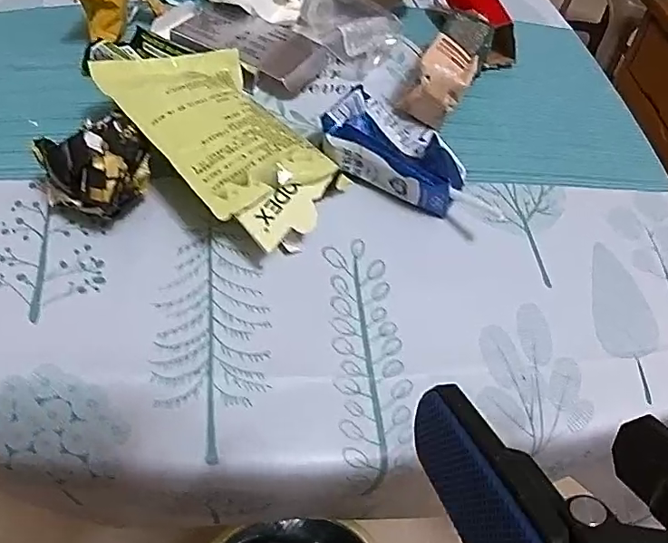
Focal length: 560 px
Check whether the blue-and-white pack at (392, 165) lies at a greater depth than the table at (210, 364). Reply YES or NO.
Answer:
YES
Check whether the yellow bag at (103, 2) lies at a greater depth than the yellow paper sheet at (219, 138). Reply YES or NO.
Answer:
YES
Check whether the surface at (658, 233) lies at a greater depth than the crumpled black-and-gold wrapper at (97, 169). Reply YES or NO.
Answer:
YES
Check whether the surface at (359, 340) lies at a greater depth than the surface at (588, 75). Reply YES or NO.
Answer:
NO
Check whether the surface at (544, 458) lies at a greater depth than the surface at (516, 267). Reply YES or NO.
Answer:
NO
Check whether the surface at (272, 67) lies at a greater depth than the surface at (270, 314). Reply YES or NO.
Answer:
YES
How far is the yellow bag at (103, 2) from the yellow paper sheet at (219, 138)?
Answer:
18.0 centimeters
